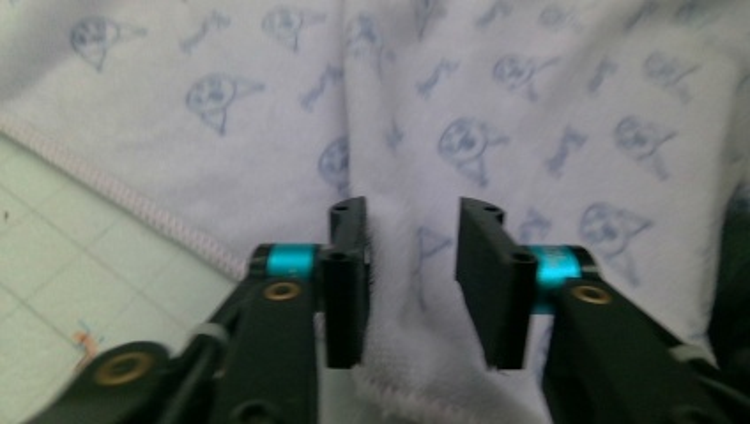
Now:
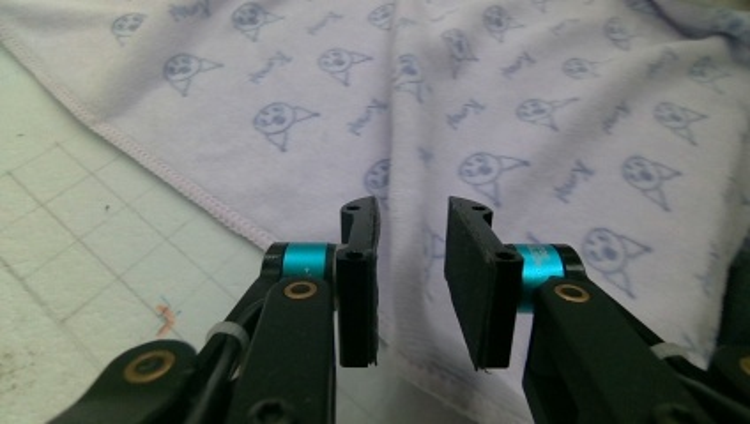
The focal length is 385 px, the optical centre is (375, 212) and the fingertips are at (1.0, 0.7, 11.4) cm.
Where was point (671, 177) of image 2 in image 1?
[666, 140]
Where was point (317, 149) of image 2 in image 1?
[262, 129]
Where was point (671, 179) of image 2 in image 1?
[666, 142]
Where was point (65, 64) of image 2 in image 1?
out of view
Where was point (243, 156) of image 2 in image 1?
[173, 142]
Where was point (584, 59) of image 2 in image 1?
[562, 8]
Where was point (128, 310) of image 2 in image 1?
[36, 341]
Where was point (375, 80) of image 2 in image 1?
[329, 43]
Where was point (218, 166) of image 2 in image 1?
[143, 156]
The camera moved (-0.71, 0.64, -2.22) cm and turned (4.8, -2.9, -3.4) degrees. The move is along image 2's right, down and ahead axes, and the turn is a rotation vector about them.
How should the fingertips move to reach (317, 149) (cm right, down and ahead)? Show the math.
In image 1: (262, 129)
Lens distortion: small
With the camera's turn undone = (262, 129) rotated by (-4.8, 2.9, 3.4) degrees = (288, 157)
Disparity in x = 288 − 317 = -29 px
Pixels from centre = 288 − 375 = -87 px
Depth = (focal length × move right − pixels from centre × move ahead) ÷ disparity = (385 × (-0.71) − (-87) × (-2.22)) ÷ (-29) = (-273.35 − 193.14) ÷ (-29) = -466.49 ÷ (-29) = 16.1 cm
Right of the camera = (x − centre x) × depth ÷ focal length = (317 − 375) × 16.1 ÷ 385 = -2.4 cm
Down from the camera = (y − centre y) × depth ÷ focal length = (149 − 212) × 16.1 ÷ 385 = -2.6 cm
From the fingertips = (right, down, depth) − fingertips = (-2.4, -2.6, 16.1) − (1.0, 0.7, 11.4) = (-3.4, -3.3, 4.7) cm
Between the fingers? no
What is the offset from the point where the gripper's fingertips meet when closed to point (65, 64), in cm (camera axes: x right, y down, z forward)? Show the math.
In image 1: out of view, so can't triangulate
Depth by eye ≈ 18.7 cm
Right of the camera ≈ -15.2 cm
Down from the camera ≈ -7.3 cm
From the fingertips = (right, down, depth) − fingertips = (-15.2, -7.3, 18.7) − (1.0, 0.7, 11.4) = (-16.2, -8.0, 7.3) cm
Between the fingers? no
